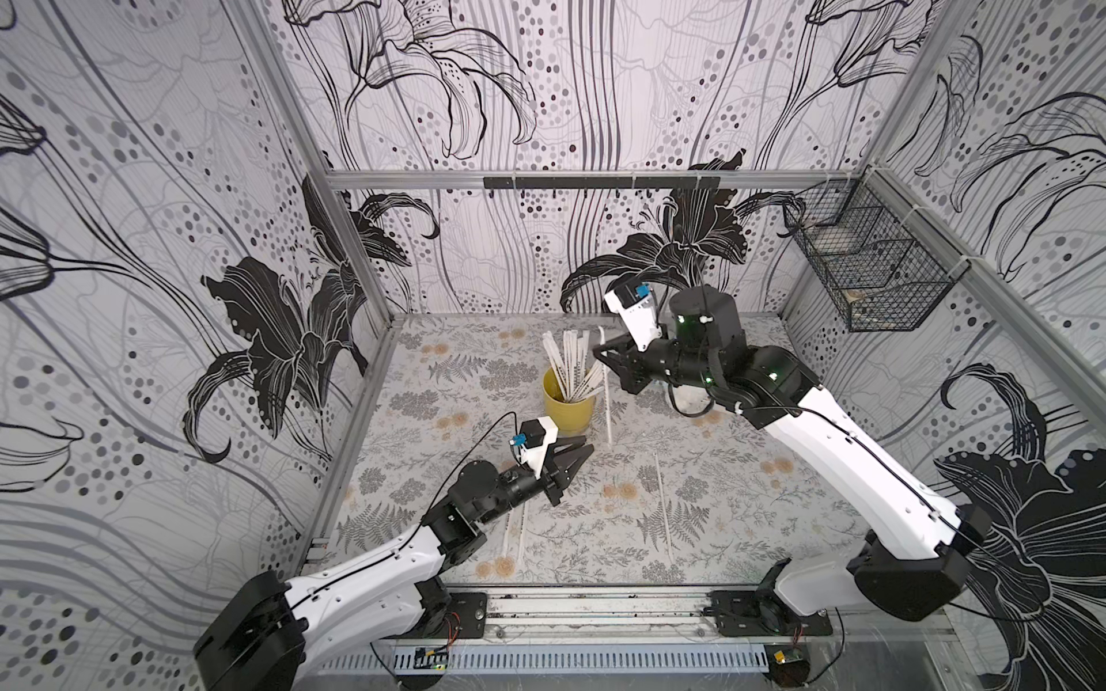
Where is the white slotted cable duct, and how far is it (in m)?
(690, 660), 0.712 m
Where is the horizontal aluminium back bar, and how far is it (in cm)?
(592, 179), 95.1 cm
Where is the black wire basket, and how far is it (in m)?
(877, 254), 0.911 m
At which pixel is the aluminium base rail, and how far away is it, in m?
(510, 614), 0.765 m
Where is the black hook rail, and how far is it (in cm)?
(488, 182), 92.1 cm
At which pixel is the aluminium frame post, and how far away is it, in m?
(251, 18), 0.701 m
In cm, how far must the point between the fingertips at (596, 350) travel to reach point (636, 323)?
11.4
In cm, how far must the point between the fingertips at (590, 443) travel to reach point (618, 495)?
26.2
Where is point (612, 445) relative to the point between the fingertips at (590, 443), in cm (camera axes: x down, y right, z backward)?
6.1, 6.6, -27.1
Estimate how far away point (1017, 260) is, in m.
0.640
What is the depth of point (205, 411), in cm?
65.4
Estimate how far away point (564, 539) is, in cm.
84.5
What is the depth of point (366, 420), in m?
1.033
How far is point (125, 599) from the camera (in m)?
0.542
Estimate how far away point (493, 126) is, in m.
0.870
